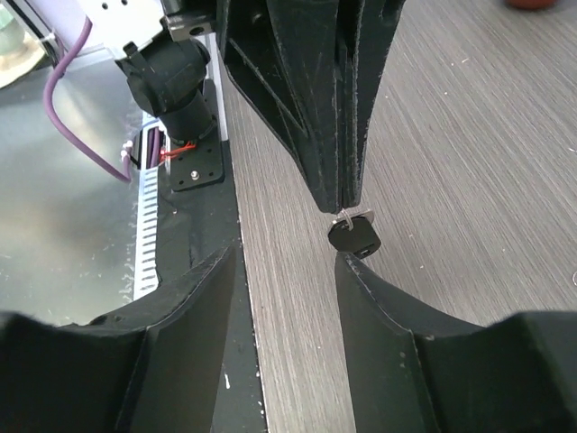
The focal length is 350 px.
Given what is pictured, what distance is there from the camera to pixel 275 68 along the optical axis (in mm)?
131

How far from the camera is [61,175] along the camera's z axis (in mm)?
504

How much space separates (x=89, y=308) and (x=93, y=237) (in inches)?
3.68

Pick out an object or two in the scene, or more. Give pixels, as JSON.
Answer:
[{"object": "black-headed key", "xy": [353, 236]}]

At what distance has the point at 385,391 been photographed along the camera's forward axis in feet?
0.237

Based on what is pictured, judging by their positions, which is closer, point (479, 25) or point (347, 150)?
point (347, 150)

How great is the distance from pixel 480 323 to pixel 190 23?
314 millimetres

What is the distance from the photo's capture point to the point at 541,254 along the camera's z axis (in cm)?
32.2

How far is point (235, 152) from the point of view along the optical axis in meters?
0.462

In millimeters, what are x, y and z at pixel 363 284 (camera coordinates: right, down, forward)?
(21, 20, 101)

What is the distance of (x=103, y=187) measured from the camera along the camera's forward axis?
0.475 metres

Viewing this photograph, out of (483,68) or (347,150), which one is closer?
(347,150)

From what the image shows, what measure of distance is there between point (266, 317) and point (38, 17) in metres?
0.655

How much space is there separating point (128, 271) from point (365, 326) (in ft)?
1.223

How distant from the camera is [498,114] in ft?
1.348

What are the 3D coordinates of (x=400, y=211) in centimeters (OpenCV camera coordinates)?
(11.7, -0.5, 37.3)

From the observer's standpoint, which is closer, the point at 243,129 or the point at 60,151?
the point at 243,129

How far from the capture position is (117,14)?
332mm
